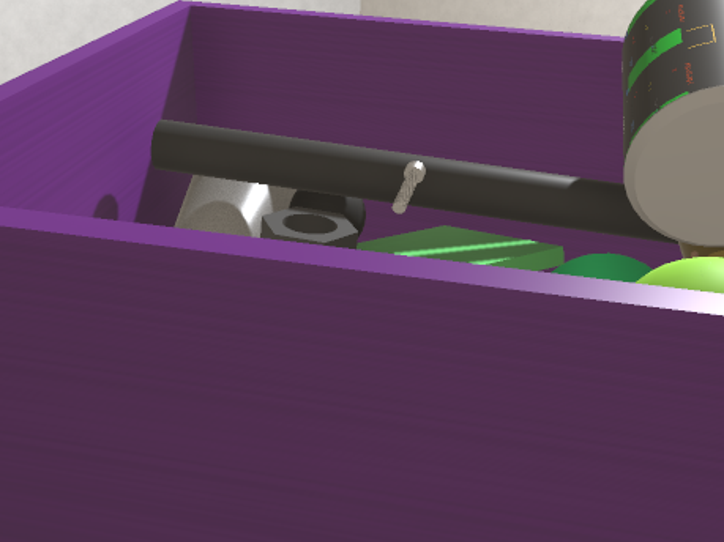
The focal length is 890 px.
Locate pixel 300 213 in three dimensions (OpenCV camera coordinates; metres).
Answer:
(-0.028, -0.026, 0.408)

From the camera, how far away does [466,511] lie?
250mm

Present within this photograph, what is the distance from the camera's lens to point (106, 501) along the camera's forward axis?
10.93 inches

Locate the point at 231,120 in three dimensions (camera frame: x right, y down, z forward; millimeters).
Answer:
(-77, -89, 526)

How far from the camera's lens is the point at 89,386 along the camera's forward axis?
25.8 cm

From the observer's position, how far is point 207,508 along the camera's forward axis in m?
0.270

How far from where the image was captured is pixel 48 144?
1.214ft

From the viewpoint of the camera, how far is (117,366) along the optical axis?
25.2 centimetres

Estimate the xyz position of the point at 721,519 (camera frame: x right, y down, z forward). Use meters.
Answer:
(0.096, 0.066, 0.234)

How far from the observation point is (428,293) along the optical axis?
221mm

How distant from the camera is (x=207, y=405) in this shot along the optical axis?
9.91 inches

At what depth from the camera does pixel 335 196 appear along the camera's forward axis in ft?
1.433
